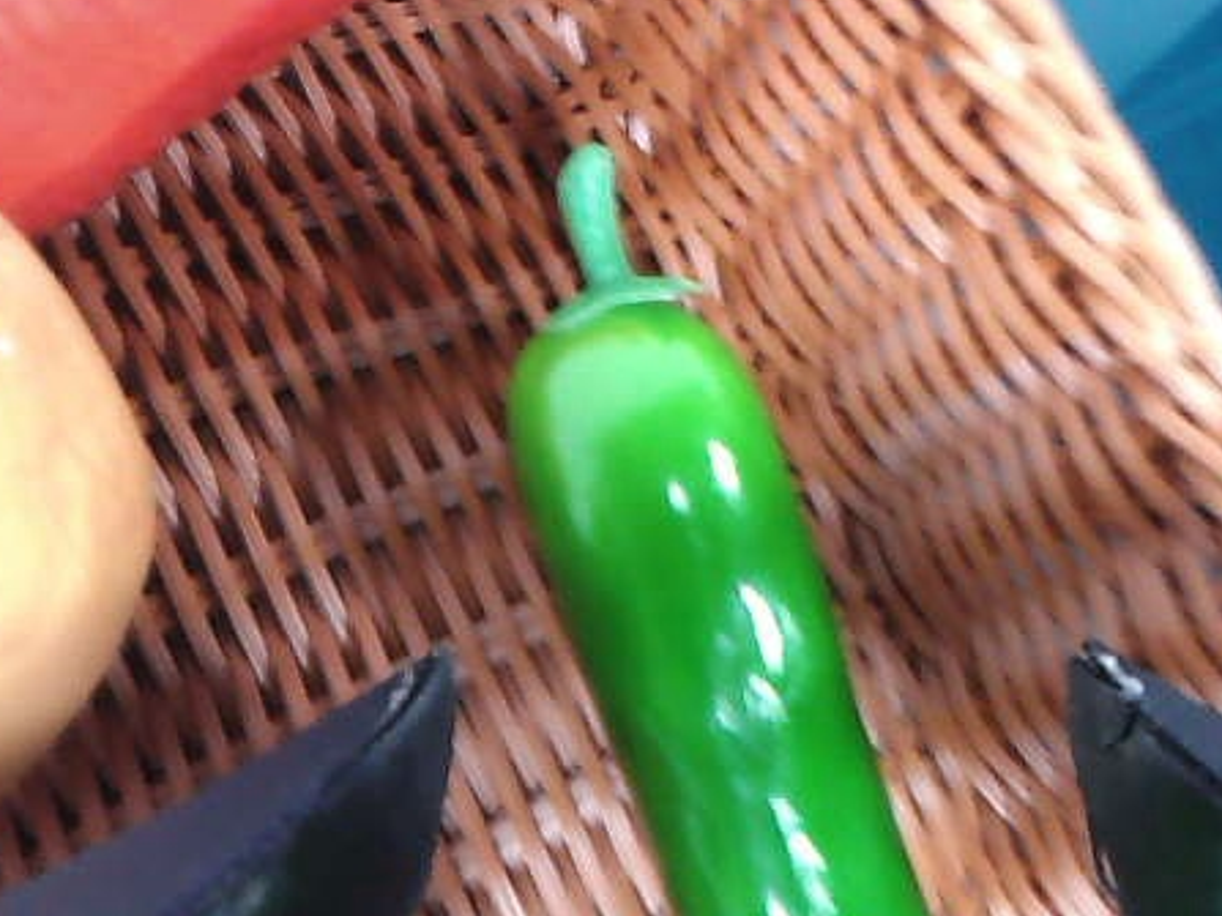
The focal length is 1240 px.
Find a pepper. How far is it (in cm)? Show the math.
Position in the image: (652, 471)
Edge pixels: (591, 681), (829, 602)
Span in the image = sqrt((829 - 591)^2 + (681 - 602)^2) = 251 px
Actual span ≈ 3.0 cm
Depth = focal length * actual span / span in the image = 1240 * 3.0 / 251 = 14.8 cm
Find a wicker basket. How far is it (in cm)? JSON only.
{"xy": [851, 110], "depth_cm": 15.8}
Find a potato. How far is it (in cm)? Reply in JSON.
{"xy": [15, 512], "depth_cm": 12.0}
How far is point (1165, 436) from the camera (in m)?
0.136
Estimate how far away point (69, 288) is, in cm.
16.9
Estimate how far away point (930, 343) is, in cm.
15.8
